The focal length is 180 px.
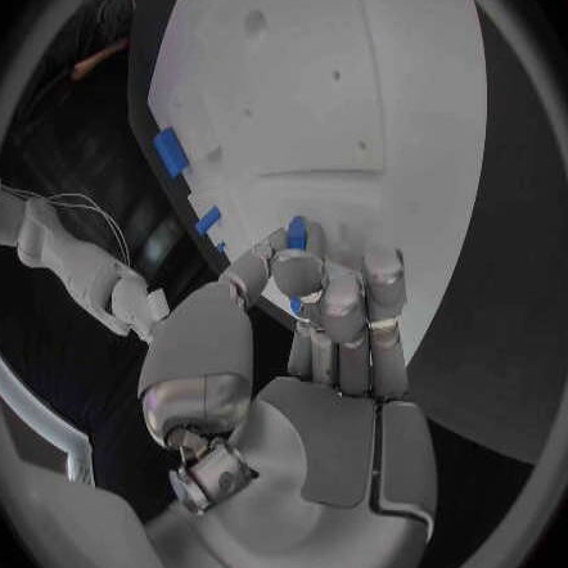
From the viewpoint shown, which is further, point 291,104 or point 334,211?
point 334,211

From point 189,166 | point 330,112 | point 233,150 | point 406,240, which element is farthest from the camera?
point 189,166

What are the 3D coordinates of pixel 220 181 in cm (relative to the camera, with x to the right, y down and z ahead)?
(-7.9, -10.1, 19.3)

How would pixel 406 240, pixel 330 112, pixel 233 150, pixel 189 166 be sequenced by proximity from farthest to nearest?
pixel 189 166 → pixel 233 150 → pixel 406 240 → pixel 330 112

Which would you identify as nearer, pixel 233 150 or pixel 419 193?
pixel 419 193

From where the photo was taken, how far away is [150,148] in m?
0.322

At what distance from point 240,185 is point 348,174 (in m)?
0.117

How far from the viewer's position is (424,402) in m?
0.192

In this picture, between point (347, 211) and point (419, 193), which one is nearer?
point (419, 193)

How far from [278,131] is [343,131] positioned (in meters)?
0.045

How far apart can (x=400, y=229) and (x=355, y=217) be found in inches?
1.15

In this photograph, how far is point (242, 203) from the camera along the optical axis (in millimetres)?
190

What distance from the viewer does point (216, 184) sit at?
7.97 inches

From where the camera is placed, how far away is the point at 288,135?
0.305 ft

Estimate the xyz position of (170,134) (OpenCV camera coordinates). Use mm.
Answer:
(-161, -168, 179)

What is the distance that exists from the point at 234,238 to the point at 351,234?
18.2 cm

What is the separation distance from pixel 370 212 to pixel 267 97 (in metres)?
0.084

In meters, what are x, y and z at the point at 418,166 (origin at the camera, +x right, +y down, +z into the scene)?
(0.066, -0.046, 0.063)

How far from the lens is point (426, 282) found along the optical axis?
97 millimetres

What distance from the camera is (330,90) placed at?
0.061 meters

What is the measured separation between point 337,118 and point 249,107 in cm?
6.5

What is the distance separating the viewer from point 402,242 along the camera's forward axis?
3.71 inches

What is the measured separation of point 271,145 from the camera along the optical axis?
0.350 feet
